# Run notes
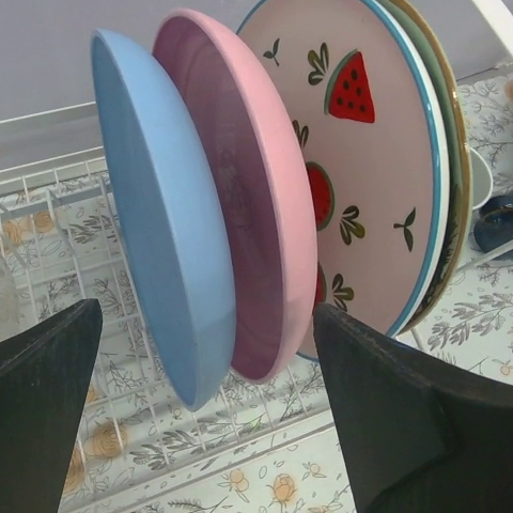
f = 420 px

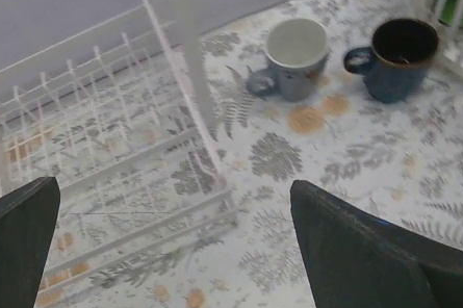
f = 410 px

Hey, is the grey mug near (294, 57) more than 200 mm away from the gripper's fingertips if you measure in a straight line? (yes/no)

yes

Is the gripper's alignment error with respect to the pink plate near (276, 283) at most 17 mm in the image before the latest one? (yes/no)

no

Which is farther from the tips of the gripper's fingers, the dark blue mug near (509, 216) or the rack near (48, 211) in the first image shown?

the dark blue mug

